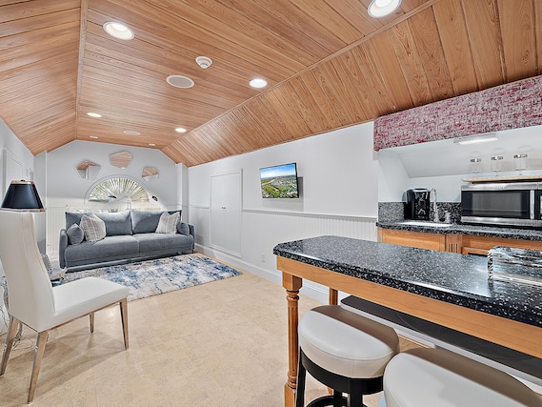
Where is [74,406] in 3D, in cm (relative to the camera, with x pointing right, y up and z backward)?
(-121, -125, -165)

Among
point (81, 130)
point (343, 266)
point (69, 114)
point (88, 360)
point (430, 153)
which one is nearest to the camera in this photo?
point (343, 266)

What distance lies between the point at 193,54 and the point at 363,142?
73.3 inches

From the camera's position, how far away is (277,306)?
3121mm

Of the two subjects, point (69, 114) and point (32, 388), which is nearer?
point (32, 388)

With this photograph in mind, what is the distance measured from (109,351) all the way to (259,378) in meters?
1.31

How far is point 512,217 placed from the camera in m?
2.30

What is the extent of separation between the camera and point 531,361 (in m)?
0.93

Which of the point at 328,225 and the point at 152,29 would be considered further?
the point at 328,225

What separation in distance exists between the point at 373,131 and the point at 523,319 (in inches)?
93.8

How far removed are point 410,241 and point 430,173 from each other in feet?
3.02

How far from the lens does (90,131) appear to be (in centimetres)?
474

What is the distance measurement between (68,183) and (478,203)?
22.2 feet

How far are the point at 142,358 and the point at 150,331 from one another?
458mm

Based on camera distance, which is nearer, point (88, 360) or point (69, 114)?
point (88, 360)

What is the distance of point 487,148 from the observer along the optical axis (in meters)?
2.50

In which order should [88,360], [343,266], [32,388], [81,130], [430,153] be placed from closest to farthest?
[343,266] → [32,388] → [88,360] → [430,153] → [81,130]

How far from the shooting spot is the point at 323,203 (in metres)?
3.38

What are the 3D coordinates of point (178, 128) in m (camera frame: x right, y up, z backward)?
(-1.58, 1.28, -4.60)

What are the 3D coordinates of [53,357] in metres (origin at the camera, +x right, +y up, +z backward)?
(-1.73, -1.23, -2.13)

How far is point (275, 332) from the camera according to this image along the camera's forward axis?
2546 millimetres

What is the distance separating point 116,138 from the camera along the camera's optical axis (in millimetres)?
5360

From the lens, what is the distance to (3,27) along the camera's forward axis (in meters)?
1.50
